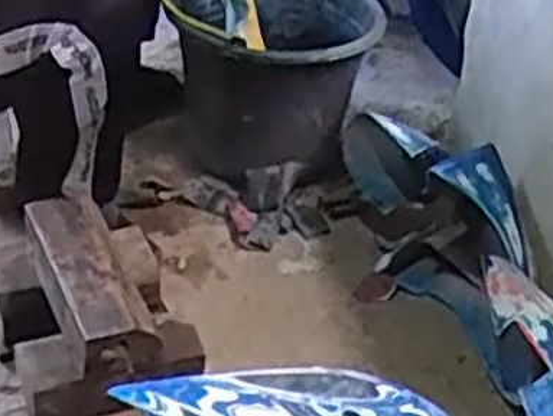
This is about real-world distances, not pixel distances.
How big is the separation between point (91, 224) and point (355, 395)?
43.2 centimetres

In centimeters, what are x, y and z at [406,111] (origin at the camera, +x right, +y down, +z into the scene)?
(24.3, -17.9, 184.2)

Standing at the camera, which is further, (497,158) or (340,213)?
(340,213)

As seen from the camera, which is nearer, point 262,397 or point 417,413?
point 262,397

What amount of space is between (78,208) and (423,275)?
1.624 feet

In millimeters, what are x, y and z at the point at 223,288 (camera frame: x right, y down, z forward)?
(-73, 110, 1345)

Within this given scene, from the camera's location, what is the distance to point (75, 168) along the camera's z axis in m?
1.30

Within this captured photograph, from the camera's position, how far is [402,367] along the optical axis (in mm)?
1256

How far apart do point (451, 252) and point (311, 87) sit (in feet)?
1.01

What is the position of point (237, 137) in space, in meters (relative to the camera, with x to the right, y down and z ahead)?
(-0.057, -0.103, 1.447)

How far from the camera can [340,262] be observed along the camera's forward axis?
140.2 centimetres

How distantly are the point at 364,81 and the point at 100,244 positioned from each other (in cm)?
88.4

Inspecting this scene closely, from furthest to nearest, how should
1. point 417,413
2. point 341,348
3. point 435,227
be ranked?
point 435,227, point 341,348, point 417,413

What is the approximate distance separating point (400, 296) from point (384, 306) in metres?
0.03

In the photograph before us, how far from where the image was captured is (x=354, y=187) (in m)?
1.52

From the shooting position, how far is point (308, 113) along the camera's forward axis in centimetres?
142.6

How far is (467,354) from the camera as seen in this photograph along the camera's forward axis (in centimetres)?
125.5

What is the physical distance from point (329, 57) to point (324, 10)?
0.24m

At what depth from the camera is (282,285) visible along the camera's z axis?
4.447 ft

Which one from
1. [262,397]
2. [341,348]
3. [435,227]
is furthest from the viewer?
[435,227]

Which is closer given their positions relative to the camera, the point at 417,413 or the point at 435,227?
the point at 417,413

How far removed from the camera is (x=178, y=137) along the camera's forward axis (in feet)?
5.50

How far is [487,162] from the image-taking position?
4.194 ft
